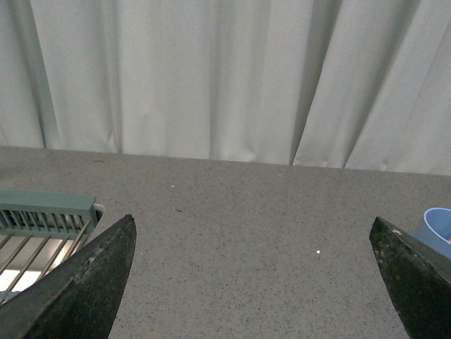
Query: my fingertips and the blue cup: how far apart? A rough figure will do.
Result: About 14 in
